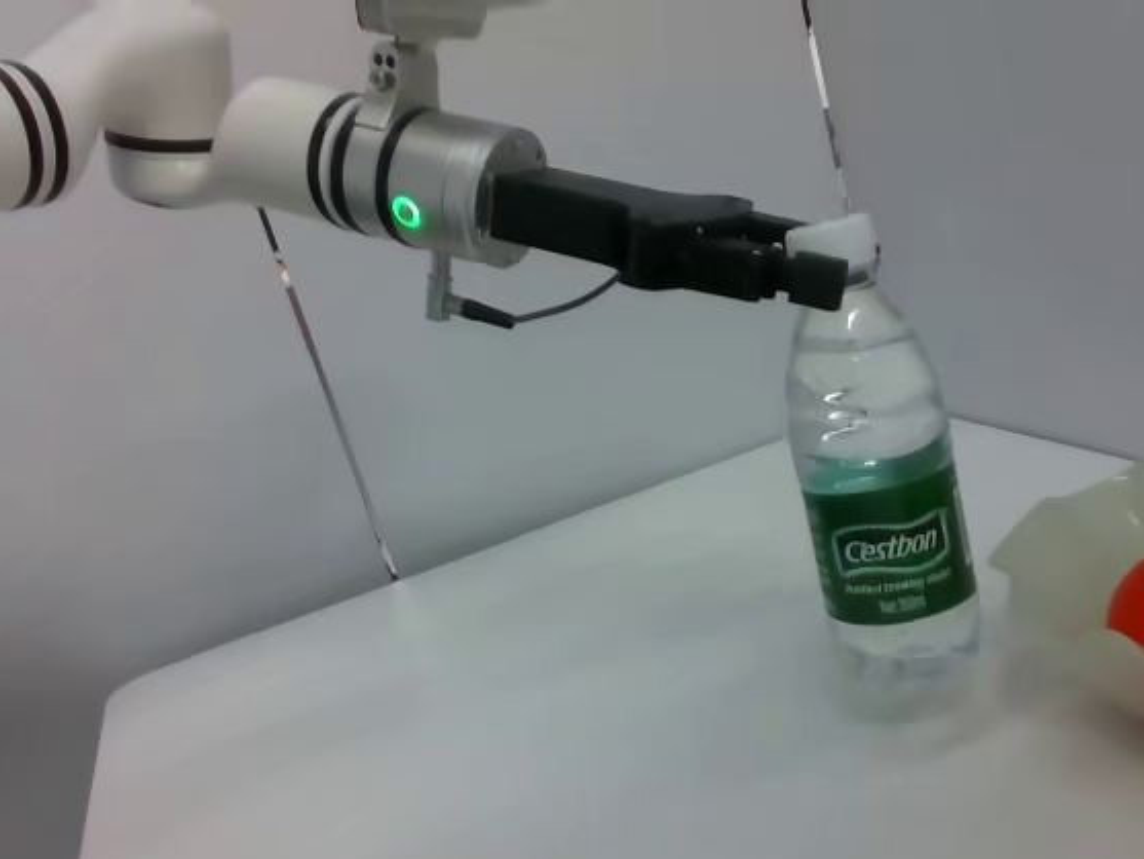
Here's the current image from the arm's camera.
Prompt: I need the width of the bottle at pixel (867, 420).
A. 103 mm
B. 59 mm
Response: B

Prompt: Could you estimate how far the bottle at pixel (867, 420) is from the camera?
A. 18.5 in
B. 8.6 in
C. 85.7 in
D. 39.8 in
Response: A

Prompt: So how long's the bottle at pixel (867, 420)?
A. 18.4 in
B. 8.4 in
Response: B

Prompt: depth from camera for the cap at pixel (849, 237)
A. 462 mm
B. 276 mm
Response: A

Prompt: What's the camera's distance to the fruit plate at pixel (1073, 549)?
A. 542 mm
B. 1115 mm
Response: A

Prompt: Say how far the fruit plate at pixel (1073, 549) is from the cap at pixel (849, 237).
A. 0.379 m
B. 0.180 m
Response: B

